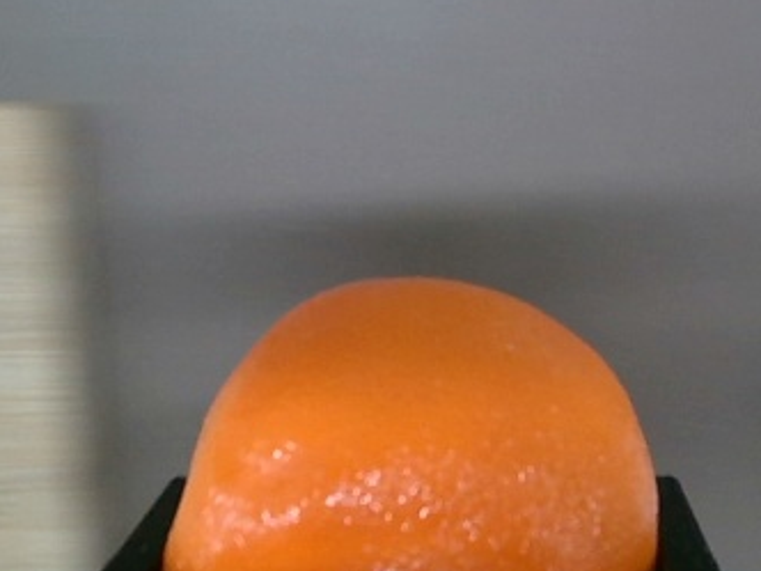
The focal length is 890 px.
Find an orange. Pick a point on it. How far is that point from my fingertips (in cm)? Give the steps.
Where the fingertips would meet: at (423, 511), depth ≈ 16.4 cm
Orange: at (413, 533), depth ≈ 10.9 cm
Forward = object depth − fingertip depth = 10.9 − 16.4 = -5.5 cm
Right of the fingertips ≈ 0.2 cm
Down from the fingertips ≈ -1.8 cm
Distance = √(forward² + right² + down²) = √((-5.5)² + 0.2² + (-1.8)²) = 5.8 cm
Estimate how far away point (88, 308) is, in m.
0.27
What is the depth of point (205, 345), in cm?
27.9
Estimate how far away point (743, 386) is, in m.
0.30
